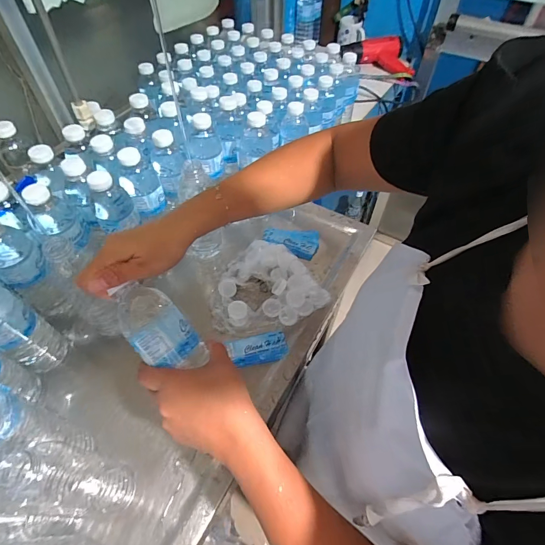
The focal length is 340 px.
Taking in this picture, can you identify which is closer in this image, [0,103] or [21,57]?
[21,57]

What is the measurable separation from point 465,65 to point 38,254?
4.316 ft

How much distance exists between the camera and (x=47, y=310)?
1.789ft

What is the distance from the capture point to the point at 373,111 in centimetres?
106.1

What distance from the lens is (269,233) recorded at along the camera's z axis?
681 millimetres

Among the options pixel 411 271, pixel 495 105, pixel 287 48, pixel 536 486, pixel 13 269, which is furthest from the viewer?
pixel 287 48

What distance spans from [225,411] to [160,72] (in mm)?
751

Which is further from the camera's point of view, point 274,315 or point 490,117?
point 274,315

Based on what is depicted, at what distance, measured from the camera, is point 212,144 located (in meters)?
0.616

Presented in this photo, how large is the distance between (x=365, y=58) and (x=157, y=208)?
1002 mm

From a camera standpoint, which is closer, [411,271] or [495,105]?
[495,105]

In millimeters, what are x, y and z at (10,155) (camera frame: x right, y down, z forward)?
(-439, -196, 570)

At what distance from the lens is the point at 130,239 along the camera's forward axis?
33.4 centimetres

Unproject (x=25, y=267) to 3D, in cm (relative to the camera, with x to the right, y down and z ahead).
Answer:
(-34.6, -0.8, 47.6)

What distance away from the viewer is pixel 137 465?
0.460 metres

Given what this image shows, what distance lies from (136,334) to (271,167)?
0.771 ft

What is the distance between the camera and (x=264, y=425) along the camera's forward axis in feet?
1.035

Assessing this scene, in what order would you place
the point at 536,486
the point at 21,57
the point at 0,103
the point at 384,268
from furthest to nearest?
the point at 0,103 > the point at 21,57 > the point at 384,268 > the point at 536,486

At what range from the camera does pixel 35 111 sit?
66.5 cm

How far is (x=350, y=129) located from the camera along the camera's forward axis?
1.267ft

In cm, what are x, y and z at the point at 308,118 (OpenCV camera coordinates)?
(7.7, -33.3, 73.3)

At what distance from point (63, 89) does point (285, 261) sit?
1.821ft

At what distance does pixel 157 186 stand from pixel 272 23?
0.952 metres
